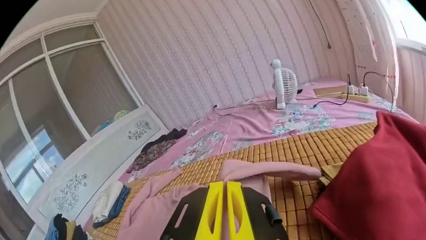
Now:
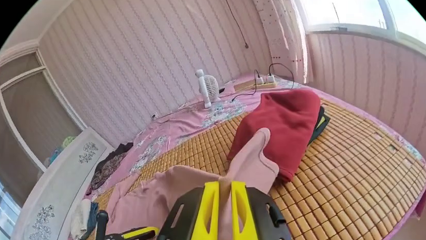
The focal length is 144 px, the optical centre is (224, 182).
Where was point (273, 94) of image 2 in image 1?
[397, 122]
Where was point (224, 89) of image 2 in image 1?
[301, 90]
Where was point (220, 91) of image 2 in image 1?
[298, 91]
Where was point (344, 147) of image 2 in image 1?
out of view
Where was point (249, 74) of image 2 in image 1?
[331, 79]
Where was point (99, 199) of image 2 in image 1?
[134, 184]
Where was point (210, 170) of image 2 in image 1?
hidden
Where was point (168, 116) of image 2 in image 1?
[230, 110]
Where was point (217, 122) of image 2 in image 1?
[294, 132]
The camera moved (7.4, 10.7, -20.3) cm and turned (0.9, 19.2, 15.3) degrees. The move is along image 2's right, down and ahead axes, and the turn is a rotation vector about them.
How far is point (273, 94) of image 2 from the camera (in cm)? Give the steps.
Same point in image 1: (397, 122)
Lens distortion: too large to triangulate
Depth ≈ 45.8 cm
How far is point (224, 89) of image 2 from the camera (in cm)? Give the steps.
Same point in image 1: (301, 90)
Lens distortion: too large to triangulate
Depth ≈ 122.9 cm
